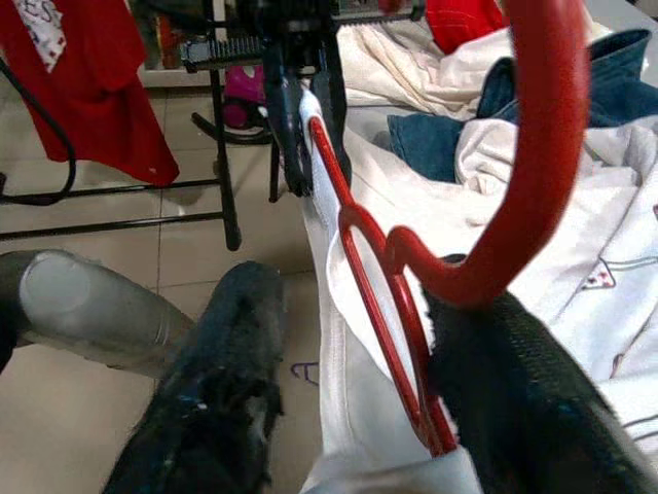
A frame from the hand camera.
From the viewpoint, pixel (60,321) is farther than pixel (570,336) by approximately 98 mm.
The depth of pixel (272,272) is 107 mm.
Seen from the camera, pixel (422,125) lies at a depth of 437 mm.
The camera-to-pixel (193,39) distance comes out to 216 mm.
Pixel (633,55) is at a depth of 457 mm.
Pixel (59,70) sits 813 mm from the camera.
